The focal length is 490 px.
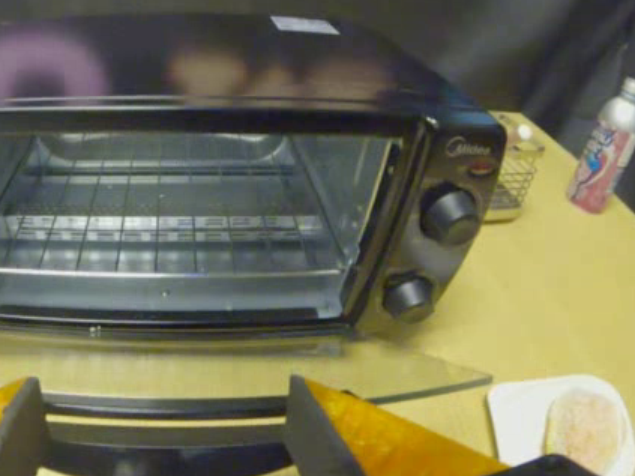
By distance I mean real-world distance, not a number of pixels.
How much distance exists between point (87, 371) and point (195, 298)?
0.09 meters

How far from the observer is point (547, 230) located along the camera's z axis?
537 mm

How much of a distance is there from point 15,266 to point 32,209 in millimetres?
72

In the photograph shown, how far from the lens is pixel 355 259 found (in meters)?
0.30

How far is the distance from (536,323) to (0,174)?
18.39 inches

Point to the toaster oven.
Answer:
(176, 210)

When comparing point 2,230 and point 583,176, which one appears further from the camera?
point 583,176

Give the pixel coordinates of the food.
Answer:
(586,430)

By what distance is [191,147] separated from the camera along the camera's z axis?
450 millimetres

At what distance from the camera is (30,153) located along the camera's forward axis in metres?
0.36

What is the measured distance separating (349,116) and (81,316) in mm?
211

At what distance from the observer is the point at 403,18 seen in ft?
2.25

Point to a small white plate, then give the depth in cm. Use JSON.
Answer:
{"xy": [521, 409], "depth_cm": 32.7}

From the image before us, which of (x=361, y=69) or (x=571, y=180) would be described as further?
(x=571, y=180)

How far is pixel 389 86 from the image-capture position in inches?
10.51

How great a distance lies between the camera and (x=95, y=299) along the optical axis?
0.972 ft

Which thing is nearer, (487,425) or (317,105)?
(317,105)

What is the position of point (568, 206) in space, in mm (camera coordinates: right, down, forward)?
(337, -38, 589)

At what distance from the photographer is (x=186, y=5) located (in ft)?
1.97

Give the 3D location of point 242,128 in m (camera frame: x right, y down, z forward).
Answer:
(-0.033, -0.057, 0.218)
